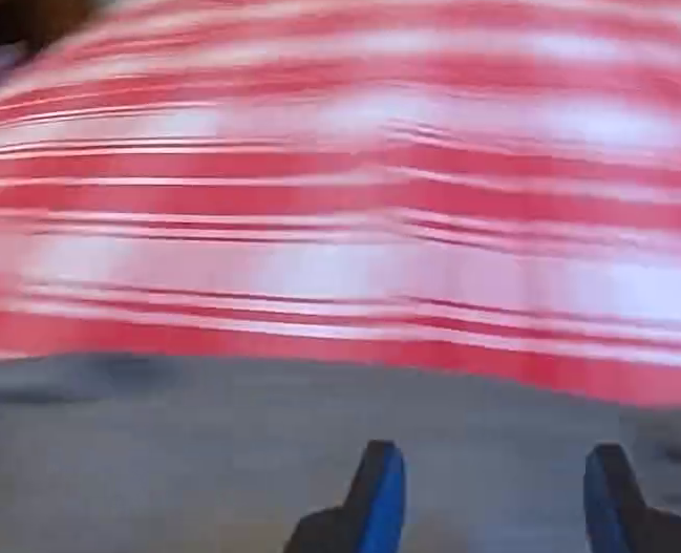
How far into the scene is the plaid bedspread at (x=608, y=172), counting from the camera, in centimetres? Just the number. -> 33.5
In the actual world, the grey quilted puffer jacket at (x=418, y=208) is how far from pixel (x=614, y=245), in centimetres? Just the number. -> not in view
